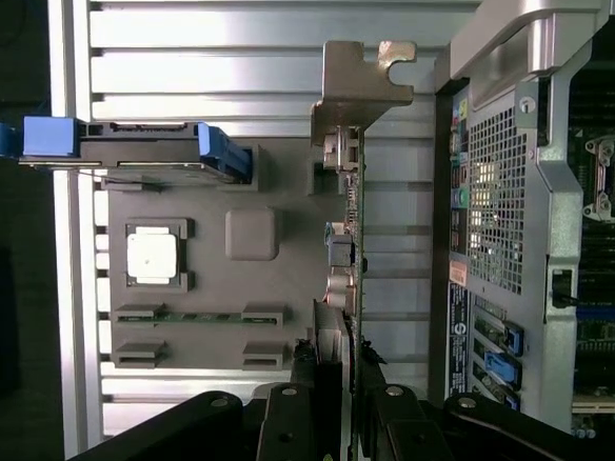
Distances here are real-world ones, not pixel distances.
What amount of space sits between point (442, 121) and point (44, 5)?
1339 millimetres

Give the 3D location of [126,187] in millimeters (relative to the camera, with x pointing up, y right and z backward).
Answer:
(35, -148, -341)

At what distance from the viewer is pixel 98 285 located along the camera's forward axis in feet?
1.252

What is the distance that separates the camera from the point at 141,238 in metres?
0.358

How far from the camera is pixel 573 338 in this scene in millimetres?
207

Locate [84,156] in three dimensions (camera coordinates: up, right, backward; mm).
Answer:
(40, -119, -223)

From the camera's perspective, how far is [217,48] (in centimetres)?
37.0

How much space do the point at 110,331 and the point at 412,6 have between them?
40.0 cm

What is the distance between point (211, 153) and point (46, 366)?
1333 millimetres

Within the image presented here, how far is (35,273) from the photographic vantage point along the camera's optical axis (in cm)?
122.4

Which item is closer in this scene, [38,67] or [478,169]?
[478,169]

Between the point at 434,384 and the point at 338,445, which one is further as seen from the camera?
the point at 434,384

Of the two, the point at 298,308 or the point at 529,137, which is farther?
the point at 298,308

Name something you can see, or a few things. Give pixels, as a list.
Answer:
- gpu (346, 240)

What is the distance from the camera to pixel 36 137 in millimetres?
217

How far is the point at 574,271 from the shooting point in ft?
0.676

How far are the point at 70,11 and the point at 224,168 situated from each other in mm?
255

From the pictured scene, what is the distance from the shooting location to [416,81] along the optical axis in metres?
0.366
